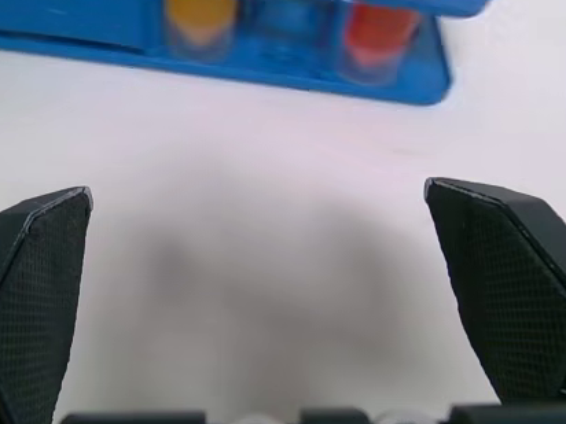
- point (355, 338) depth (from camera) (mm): 153
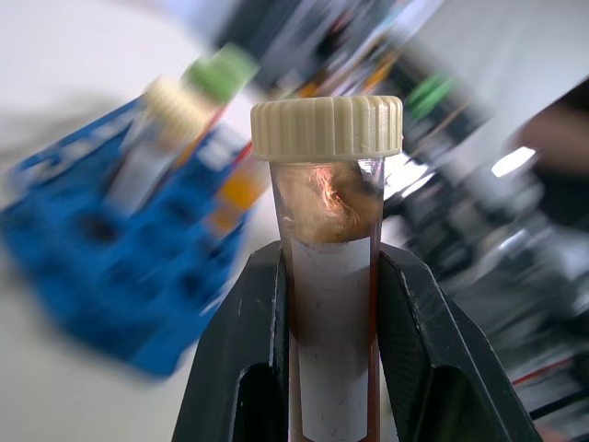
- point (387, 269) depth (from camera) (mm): 81
